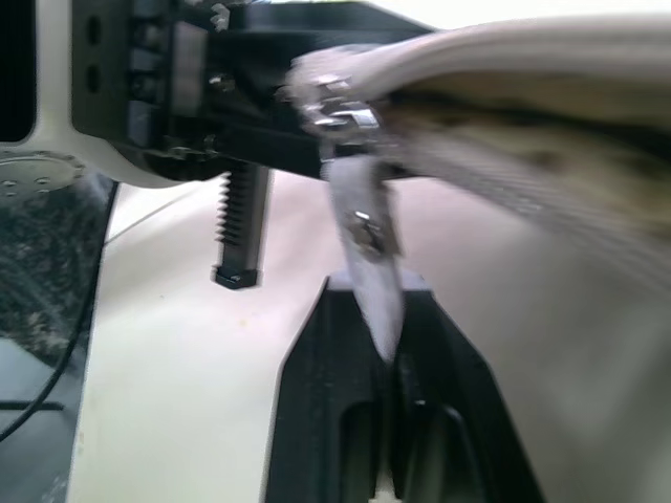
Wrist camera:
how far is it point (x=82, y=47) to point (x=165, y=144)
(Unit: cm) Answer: Somewhere around 2.6 centimeters.
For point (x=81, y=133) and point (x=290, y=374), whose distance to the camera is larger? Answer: Point (x=81, y=133) is further.
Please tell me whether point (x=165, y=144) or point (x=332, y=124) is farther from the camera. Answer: It's point (x=165, y=144).
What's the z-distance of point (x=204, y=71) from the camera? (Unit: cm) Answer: Depth: 9.9 centimeters.
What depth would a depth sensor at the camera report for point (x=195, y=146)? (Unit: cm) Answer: It's about 11.1 centimeters away.
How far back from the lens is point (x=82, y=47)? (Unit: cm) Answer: Maybe 9.1 centimeters.
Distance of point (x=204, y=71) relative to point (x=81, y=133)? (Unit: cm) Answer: Best guess: 3.6 centimeters.
